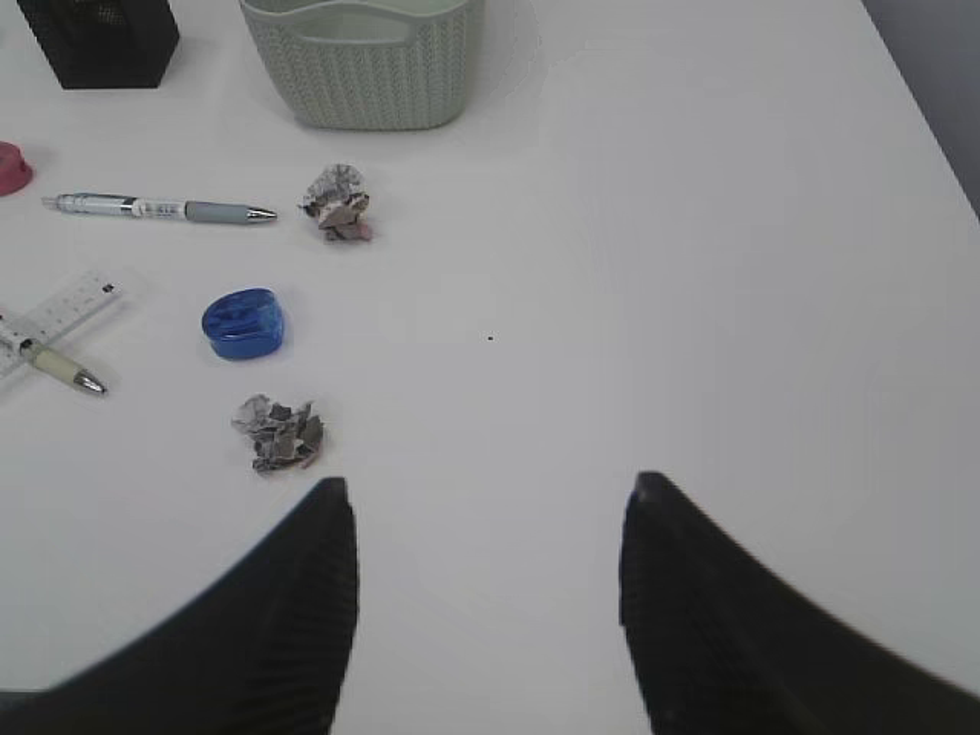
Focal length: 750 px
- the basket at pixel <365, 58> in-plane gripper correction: left by 7 centimetres and up by 4 centimetres
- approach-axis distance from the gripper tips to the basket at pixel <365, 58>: 40 centimetres
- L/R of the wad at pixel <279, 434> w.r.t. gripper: left
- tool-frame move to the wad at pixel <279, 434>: left by 10 centimetres, down by 12 centimetres and forward by 21 centimetres
